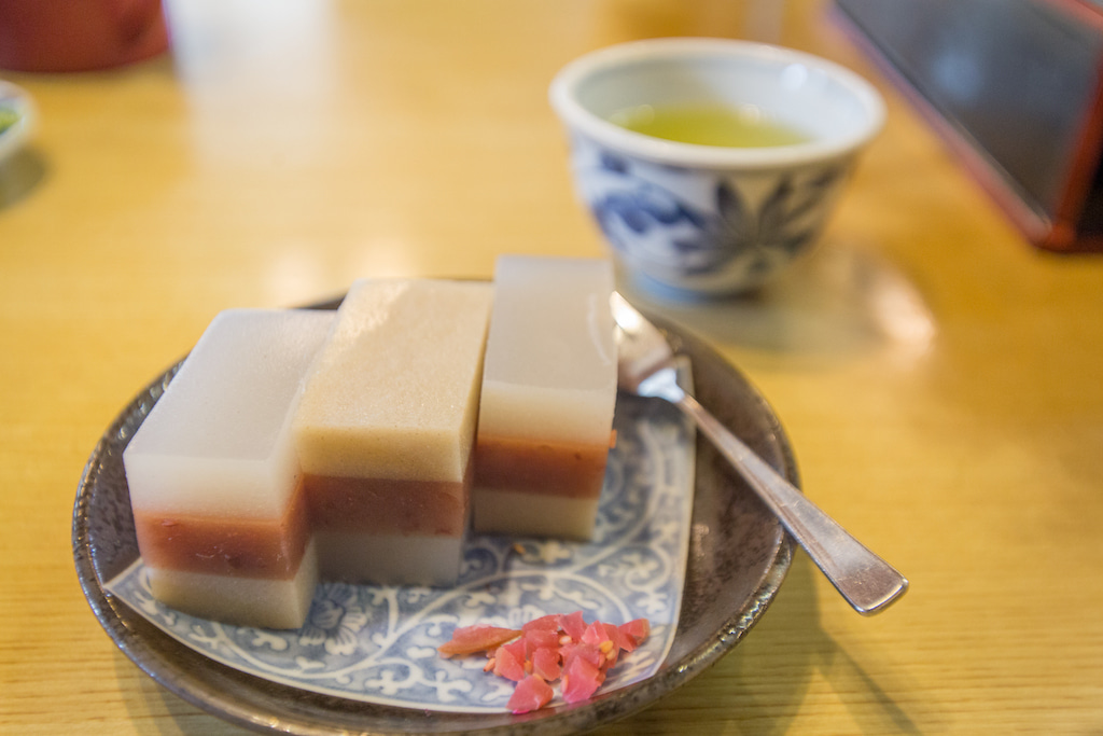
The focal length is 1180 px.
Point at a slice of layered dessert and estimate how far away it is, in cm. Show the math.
Location: (231, 474)
Edge pixels: (218, 618), (246, 309)
Span in the image = √((246 − 218)² + (618 − 309)²) = 310 px
Real span ≈ 6.0 cm
Depth = focal length × real span / span in the image = 1180 × 6.0 / 310 = 22.8 cm
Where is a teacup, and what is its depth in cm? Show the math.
Location: (711, 181)
Edge pixels: (572, 162), (877, 132)
Span in the image = √((877 − 572)² + (162 − 132)²) = 306 px
Real span ≈ 8.4 cm
Depth = focal length × real span / span in the image = 1180 × 8.4 / 306 = 32.4 cm
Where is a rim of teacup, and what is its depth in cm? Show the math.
Location: (710, 153)
Edge pixels: (548, 91), (882, 117)
Span in the image = √((882 − 548)² + (117 − 91)²) = 335 px
Real span ≈ 9.1 cm
Depth = focal length × real span / span in the image = 1180 × 9.1 / 335 = 32.1 cm
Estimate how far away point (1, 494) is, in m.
0.268
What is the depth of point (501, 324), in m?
0.256
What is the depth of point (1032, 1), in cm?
36.7
